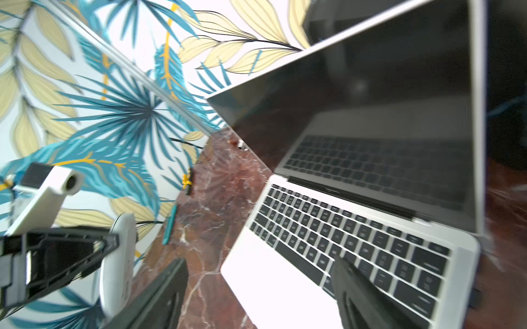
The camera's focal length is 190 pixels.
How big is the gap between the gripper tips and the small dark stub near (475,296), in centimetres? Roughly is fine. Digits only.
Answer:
20
